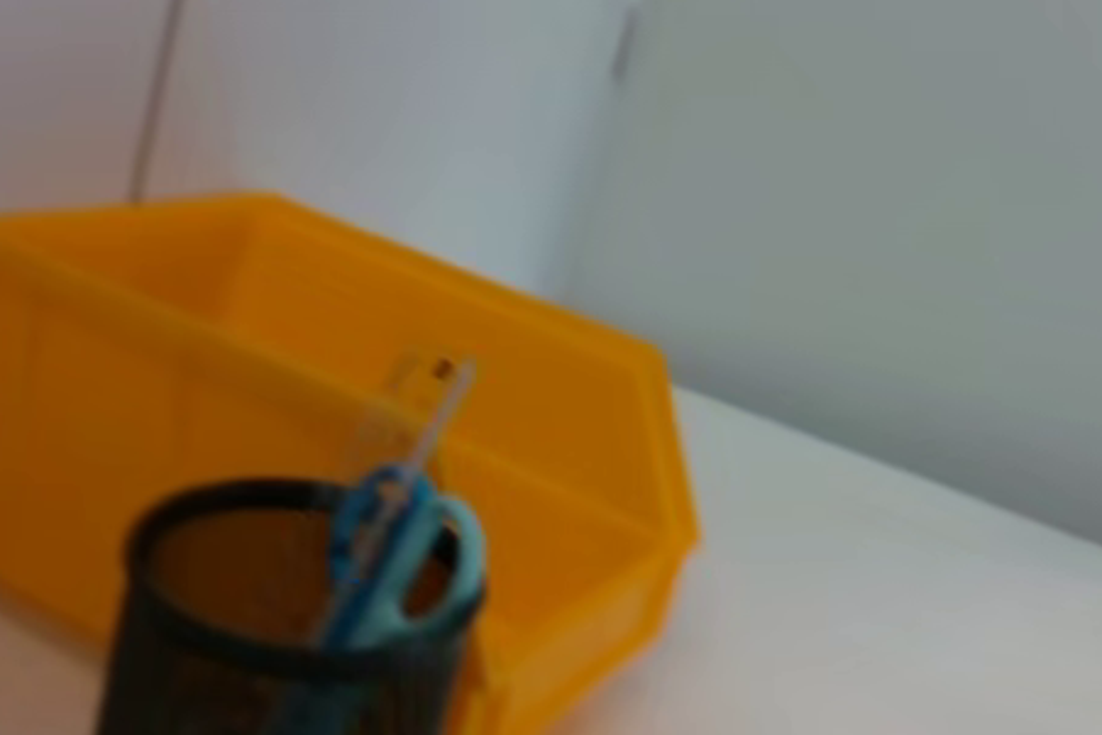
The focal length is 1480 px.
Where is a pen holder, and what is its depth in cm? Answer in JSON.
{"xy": [274, 684], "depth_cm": 31.2}
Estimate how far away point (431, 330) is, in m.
0.54
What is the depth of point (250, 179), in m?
0.59
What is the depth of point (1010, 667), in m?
0.62
